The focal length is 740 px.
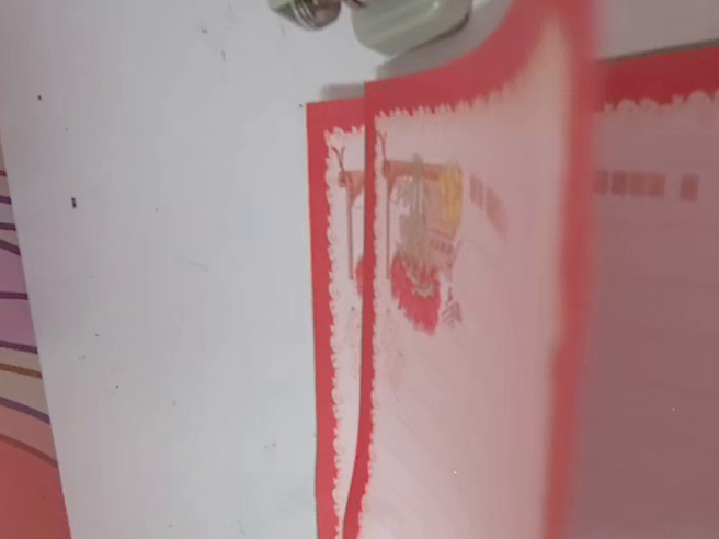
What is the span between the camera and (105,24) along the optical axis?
0.334 m

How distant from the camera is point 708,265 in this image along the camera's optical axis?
0.119m

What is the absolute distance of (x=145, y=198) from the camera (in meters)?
0.321

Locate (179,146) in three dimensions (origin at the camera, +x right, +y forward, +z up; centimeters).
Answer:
(-5.9, 29.3, 3.8)

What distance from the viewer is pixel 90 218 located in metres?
0.369

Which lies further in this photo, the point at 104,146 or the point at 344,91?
the point at 104,146

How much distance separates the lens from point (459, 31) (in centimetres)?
17.4

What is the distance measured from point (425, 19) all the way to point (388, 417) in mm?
88

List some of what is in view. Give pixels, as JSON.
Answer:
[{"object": "top red sheet", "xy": [451, 489]}]

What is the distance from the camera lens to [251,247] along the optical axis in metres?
0.258

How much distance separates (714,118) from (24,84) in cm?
36.9

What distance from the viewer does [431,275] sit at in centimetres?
17.6

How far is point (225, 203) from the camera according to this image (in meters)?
0.270

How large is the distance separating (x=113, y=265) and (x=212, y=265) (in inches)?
3.51

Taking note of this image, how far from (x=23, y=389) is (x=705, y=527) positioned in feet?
1.500

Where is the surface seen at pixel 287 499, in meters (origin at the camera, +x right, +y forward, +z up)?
(-0.023, 0.251, -0.073)
